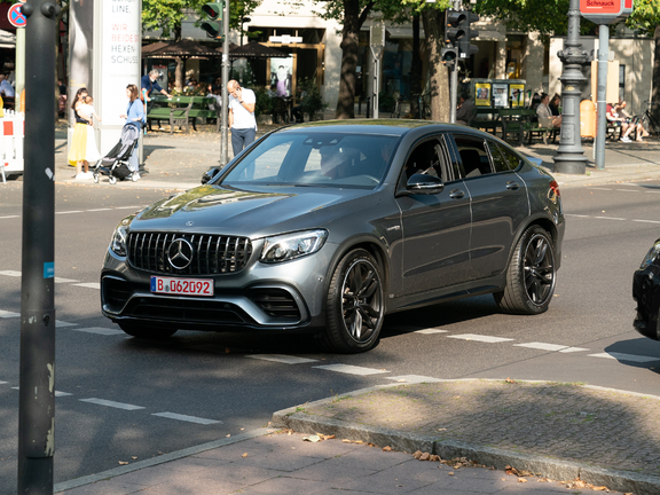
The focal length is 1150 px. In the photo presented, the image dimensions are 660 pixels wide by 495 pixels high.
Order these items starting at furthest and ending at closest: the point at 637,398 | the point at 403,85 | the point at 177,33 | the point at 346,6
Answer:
the point at 403,85, the point at 177,33, the point at 346,6, the point at 637,398

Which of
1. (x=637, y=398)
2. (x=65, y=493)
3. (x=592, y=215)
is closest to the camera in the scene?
(x=65, y=493)

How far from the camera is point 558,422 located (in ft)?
19.0

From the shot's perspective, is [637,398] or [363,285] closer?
[637,398]

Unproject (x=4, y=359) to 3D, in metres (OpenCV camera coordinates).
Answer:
(-2.23, 0.76, 7.85)

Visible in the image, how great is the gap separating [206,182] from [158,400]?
3.03 metres

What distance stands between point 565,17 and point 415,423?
3641 cm

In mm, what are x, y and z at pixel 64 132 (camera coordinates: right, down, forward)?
(-8157, -3541, 35322)

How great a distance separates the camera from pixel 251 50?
138 feet

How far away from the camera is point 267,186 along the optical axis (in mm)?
8838

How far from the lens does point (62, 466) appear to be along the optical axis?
5354 millimetres

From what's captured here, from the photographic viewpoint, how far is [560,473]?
16.4ft

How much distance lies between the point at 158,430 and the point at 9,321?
3.63 m

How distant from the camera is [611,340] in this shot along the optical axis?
8810 mm

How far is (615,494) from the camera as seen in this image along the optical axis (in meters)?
4.83

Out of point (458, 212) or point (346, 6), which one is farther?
point (346, 6)

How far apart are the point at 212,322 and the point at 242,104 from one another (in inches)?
594

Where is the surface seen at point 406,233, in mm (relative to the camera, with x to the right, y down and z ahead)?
(568, -107, 8544)

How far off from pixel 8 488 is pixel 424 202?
4556mm

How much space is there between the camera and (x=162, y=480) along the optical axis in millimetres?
5031

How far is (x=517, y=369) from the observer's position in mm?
7697

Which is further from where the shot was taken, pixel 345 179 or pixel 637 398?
pixel 345 179

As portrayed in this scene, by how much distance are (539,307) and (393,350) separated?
6.89ft
